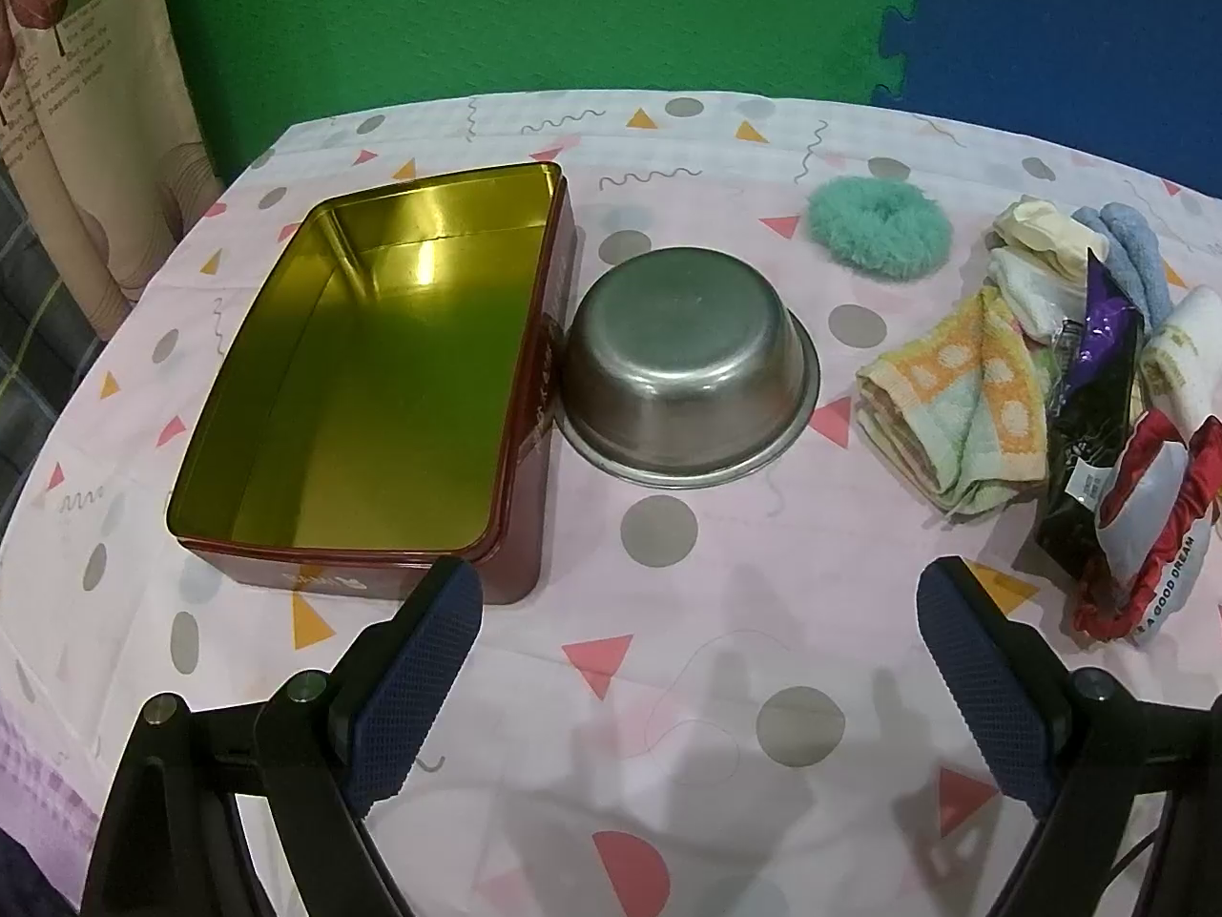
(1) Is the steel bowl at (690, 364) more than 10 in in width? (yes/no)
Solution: No.
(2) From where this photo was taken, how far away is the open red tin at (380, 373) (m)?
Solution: 0.284 m from the camera.
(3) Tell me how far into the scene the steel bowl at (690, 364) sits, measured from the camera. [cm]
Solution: Estimated at 23.5 cm.
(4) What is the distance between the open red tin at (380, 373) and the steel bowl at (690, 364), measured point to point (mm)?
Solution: Close to 175 mm.
